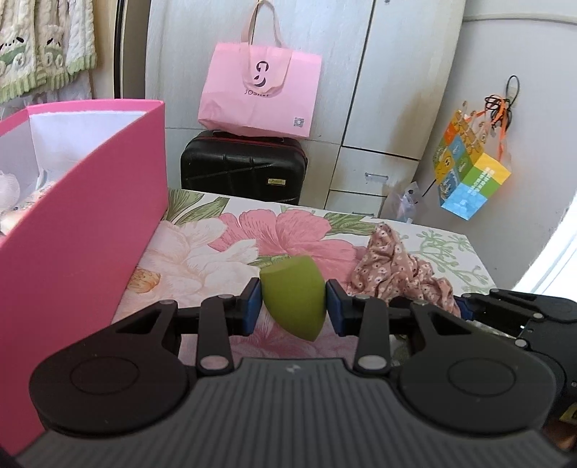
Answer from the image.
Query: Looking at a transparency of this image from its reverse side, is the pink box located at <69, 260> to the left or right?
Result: right
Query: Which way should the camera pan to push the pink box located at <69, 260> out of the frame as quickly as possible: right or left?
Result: right
